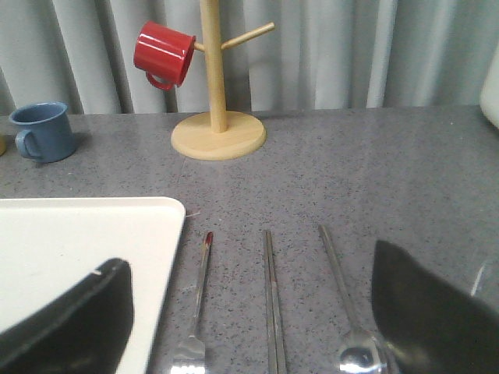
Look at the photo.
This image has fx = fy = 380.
the fork at 189,352 less than 0.4 m from the end effector fingertips
Answer:
yep
Based on the hand-eye camera, up or down to aim at the spoon at 362,354?
Answer:
down
Where is the spoon at 362,354 left-right relative to the gripper fingers, and how far, in m? Roughly is fine. Count right as positive.
Answer:
+0.09
How far do I need to slide sideways to line up with the tray at 54,239, in m? Roughly is fine. Count right as positive.
Answer:
-0.21
How deep is the tray at 54,239 relative to the fingertips, in the gripper's pointing direction, in m? Roughly is fine.
Answer:
0.27
What is the distance between the camera and the spoon at 362,354, in m? Roughly is fine.
Answer:
0.30
